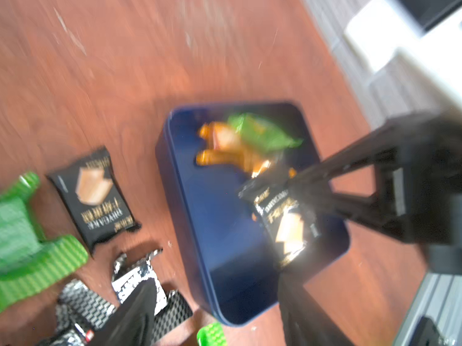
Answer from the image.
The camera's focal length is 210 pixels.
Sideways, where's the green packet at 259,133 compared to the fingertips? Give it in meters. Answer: 0.050 right
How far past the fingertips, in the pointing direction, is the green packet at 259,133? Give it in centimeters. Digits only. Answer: 18.7
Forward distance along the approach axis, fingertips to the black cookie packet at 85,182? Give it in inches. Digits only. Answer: 3.9
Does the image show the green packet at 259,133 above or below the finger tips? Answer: above
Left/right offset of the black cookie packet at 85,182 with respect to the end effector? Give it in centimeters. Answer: 12.1 left
